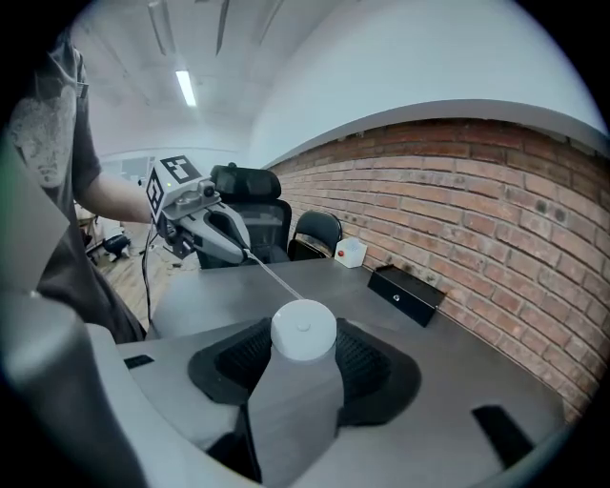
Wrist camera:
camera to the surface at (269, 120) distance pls about 165.5 cm
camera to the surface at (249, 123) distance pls about 281.1 cm
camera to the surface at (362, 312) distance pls about 38.0 cm
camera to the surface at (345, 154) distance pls about 75.6 cm
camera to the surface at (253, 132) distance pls about 258.1 cm
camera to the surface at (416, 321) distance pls about 33.8 cm
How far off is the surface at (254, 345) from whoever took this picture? about 7.6 cm
